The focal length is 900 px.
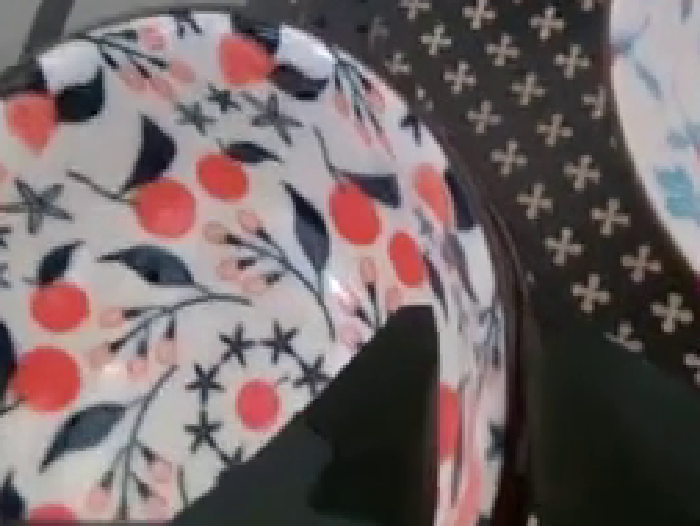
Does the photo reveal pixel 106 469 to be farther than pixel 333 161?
Yes

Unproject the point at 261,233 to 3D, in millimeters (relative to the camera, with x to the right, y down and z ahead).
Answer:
(-17, -6, 174)

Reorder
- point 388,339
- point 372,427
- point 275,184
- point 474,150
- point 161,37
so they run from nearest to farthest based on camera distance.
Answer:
point 372,427
point 388,339
point 161,37
point 275,184
point 474,150

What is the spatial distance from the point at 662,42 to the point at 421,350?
2.95 inches

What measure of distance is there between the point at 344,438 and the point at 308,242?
100 millimetres

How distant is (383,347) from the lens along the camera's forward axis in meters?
0.092

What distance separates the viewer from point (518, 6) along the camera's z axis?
0.197 meters

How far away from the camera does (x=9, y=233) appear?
169 mm

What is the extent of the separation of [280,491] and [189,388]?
0.119 metres

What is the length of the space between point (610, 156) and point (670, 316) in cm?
3.5

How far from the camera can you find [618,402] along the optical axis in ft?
0.249

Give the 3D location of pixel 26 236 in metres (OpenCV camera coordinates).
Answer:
(-0.060, -0.005, 0.170)

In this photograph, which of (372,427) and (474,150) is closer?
(372,427)

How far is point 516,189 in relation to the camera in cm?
18.9

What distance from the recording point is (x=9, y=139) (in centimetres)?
15.8

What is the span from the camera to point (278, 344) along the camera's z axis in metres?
0.177

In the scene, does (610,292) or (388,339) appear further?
(610,292)

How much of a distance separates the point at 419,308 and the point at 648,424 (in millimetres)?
35

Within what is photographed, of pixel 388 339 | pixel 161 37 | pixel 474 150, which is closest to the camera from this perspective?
pixel 388 339

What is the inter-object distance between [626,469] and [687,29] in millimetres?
97

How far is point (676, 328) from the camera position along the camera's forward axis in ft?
0.561

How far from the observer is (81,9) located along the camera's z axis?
63.35 inches

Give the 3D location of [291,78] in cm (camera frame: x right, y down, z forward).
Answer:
(-0.9, -3.0, 14.4)
